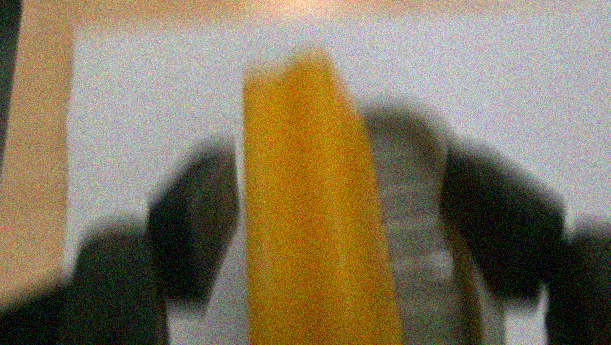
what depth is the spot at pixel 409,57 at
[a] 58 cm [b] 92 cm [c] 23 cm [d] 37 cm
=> [c] 23 cm
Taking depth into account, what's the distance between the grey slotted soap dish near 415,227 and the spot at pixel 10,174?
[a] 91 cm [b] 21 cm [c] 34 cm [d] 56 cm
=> [b] 21 cm
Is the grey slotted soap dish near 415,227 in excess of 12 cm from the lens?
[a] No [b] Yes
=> [b] Yes
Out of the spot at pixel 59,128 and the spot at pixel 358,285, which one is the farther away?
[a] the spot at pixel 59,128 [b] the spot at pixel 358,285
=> [a] the spot at pixel 59,128
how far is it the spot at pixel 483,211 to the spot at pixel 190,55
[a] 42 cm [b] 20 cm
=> [b] 20 cm
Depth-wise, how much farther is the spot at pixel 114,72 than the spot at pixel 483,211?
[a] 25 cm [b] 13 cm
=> [b] 13 cm
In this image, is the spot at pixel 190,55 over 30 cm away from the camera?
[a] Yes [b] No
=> [b] No
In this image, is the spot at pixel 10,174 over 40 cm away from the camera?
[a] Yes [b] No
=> [b] No
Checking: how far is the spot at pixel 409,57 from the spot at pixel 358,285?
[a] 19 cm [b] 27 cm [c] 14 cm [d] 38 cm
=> [a] 19 cm
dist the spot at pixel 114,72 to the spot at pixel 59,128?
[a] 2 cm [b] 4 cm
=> [b] 4 cm
